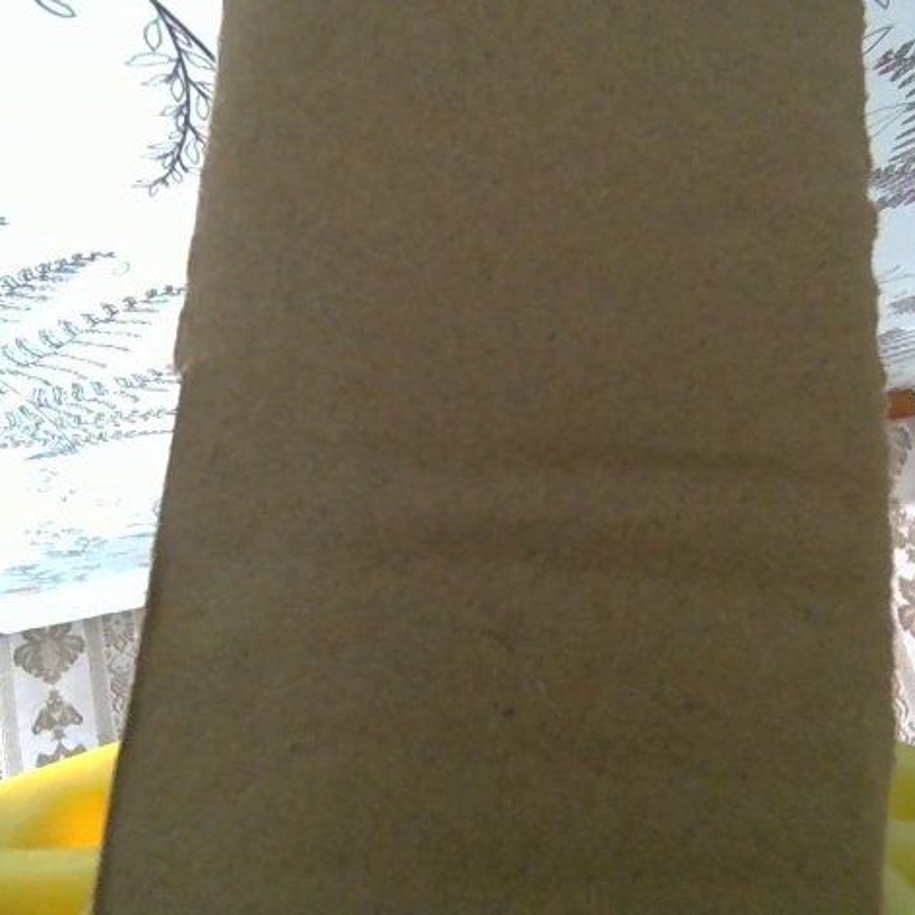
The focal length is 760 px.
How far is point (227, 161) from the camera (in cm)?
6.3
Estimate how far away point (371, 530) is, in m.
0.059
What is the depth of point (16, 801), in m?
0.067
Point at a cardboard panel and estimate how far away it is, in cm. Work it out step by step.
Position in the image: (518, 470)
Edge pixels: (171, 449), (886, 449)
Size in the image = 886 - 171 = 715 px
True size ≈ 5.8 cm
Depth = focal length * true size / size in the image = 760 * 5.8 / 715 = 6.2 cm
